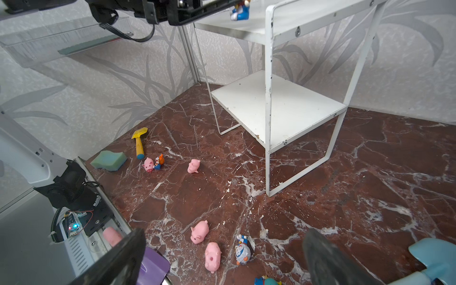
**The pink pig located at (200, 230): left or right of the hand?**
left

**Give me the range from the camera to the pink pig located at (200, 230). In m, please. Just the number.**
0.360

